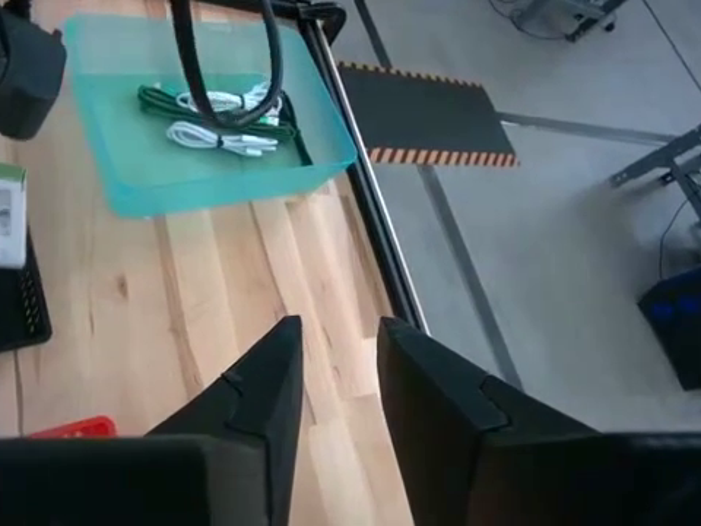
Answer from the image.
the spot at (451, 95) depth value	94 inches.
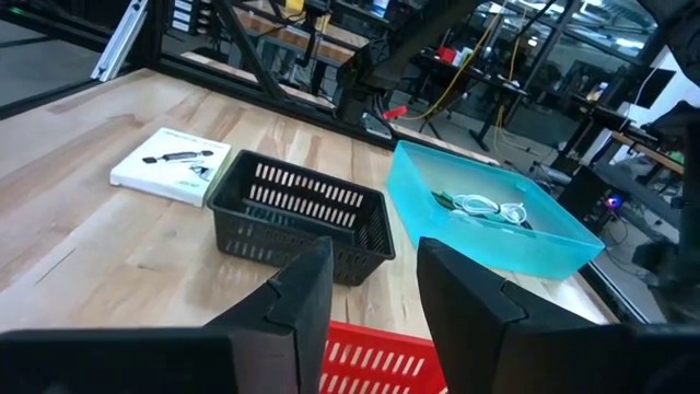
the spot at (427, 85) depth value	173 inches.
